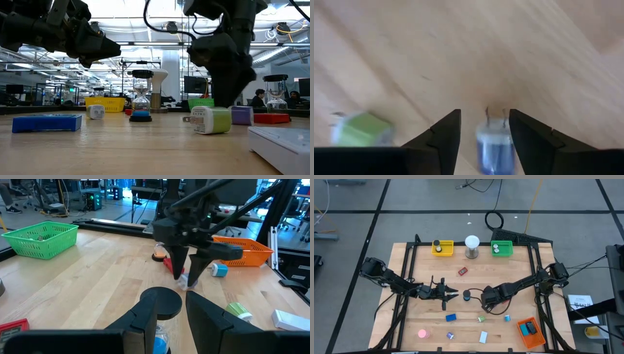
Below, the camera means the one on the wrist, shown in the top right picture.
Judging by eye, the small blue-purple plug seen at (494, 145) is 12 cm from the camera.
To line up on the small blue-purple plug seen at (494, 145), the camera view shows the gripper should go down.
